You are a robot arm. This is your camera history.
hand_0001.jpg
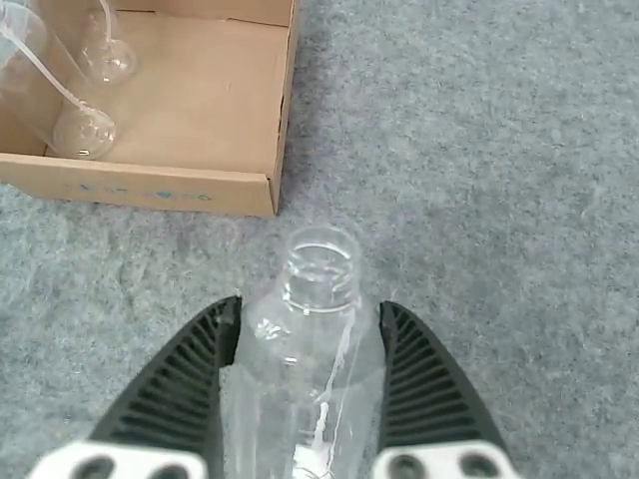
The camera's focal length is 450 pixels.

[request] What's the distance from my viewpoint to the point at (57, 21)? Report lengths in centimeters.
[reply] The depth is 27.9 centimetres.
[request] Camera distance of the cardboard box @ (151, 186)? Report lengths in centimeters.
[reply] Estimated at 24.1 centimetres.
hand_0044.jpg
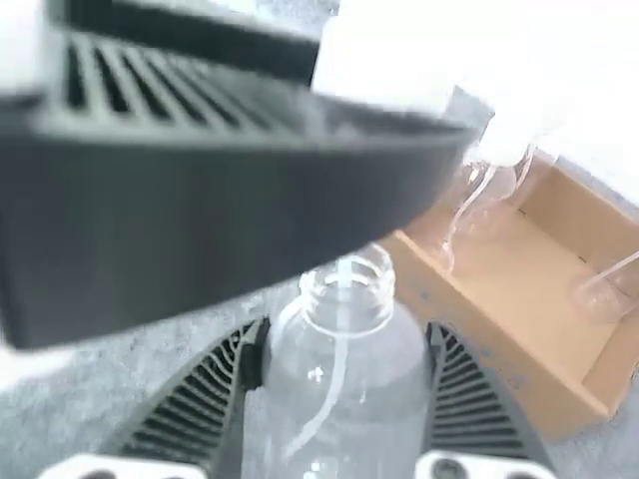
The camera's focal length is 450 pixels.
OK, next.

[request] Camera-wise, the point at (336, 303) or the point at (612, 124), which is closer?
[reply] The point at (336, 303) is in front.
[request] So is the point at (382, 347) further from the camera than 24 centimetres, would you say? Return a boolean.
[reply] False
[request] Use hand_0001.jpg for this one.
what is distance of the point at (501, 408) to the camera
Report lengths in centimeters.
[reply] The point at (501, 408) sits about 25.0 centimetres away.
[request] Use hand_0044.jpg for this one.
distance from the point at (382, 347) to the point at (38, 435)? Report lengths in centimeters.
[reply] Roughly 20.9 centimetres in a straight line.
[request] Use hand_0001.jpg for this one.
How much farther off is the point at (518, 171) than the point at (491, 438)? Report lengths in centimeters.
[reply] Close to 21.7 centimetres.
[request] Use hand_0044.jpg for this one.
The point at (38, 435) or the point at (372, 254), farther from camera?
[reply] the point at (38, 435)
